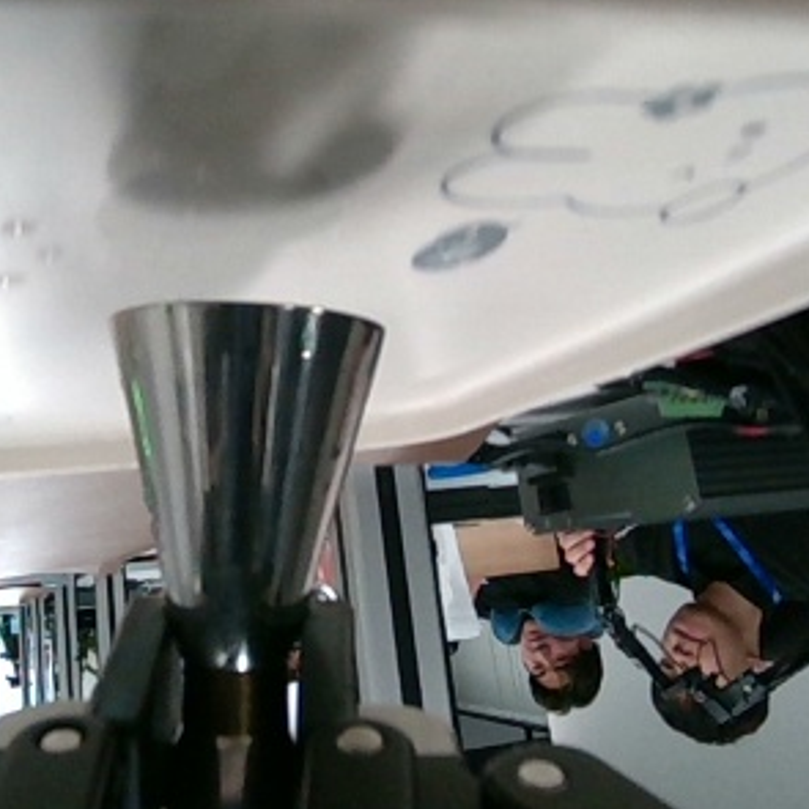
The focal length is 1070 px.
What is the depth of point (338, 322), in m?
0.137
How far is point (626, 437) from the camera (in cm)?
48.4
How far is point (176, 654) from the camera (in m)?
0.146
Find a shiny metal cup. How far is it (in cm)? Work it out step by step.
Position in the image: (248, 396)
Edge pixels: (248, 305), (248, 670)
Size in pixels = 670 - 305 = 365 px
Actual size ≈ 4.8 cm
Distance = focal length × actual size / size in pixels = 1070 × 4.8 / 365 = 14.1 cm
